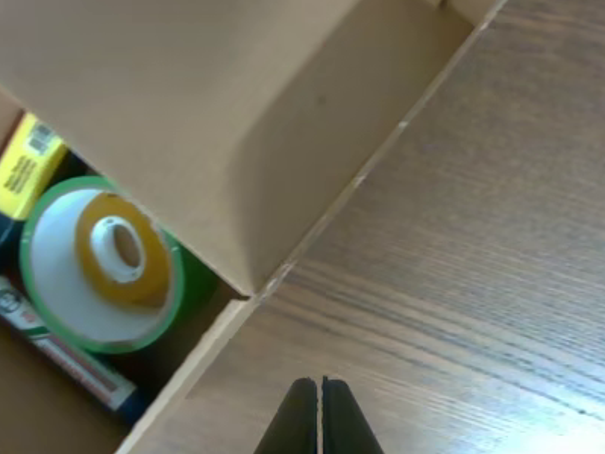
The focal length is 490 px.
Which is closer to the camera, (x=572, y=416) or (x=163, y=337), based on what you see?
(x=572, y=416)

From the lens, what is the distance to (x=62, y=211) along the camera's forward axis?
26.4cm

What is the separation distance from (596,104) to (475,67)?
0.059 meters

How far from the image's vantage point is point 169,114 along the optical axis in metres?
0.177

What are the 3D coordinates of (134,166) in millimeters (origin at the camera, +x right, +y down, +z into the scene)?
(-59, -22, 176)

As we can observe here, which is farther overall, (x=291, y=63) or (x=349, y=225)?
(x=349, y=225)

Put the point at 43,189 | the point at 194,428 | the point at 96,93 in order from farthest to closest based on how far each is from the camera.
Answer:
the point at 194,428
the point at 43,189
the point at 96,93

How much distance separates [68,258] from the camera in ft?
0.893

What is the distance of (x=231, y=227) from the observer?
17.8cm

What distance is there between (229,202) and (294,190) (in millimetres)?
24

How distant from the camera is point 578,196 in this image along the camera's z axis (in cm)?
23.6

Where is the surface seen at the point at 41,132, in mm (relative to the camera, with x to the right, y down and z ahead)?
(-137, -50, 263)

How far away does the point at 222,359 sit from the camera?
0.973 ft

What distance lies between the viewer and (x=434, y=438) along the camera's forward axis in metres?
0.275

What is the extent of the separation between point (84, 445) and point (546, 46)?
29.0cm

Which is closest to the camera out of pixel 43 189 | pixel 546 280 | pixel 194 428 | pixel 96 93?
pixel 96 93

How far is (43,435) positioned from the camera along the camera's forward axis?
23.0cm

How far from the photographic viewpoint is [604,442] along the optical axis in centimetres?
25.4

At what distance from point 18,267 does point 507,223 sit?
264mm

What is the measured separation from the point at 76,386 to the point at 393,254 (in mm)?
181

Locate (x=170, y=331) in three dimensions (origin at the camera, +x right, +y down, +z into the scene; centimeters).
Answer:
(-7.7, 6.1, 29.2)

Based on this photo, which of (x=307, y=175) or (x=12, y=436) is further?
(x=12, y=436)

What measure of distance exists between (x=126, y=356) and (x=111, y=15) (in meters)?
0.196
